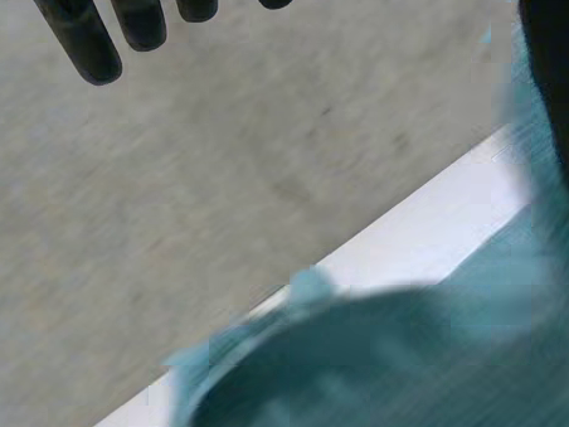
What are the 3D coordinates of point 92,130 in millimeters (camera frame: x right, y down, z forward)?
(-236, -103, 605)

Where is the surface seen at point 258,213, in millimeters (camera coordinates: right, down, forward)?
(-34, -1, 664)

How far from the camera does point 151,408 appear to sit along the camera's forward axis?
565 mm

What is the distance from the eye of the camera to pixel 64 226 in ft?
1.973

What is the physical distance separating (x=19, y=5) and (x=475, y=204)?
1.912ft

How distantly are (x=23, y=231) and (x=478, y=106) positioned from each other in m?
0.659

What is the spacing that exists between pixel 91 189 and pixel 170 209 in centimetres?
9.9

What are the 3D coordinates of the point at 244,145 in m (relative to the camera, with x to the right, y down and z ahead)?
(-0.053, -0.091, 0.657)

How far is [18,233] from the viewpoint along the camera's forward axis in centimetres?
58.8

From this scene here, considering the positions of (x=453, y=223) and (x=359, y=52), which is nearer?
(x=453, y=223)

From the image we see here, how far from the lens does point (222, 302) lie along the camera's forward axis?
0.654 m

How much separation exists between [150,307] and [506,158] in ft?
1.619

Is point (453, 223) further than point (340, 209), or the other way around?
point (340, 209)

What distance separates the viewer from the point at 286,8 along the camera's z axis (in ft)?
2.185

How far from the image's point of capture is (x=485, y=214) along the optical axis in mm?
515

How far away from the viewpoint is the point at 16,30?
57.9 cm

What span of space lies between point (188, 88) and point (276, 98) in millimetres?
118

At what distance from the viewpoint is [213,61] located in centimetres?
64.2

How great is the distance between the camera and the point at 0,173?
1.904ft

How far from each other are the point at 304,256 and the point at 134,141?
27.0 centimetres
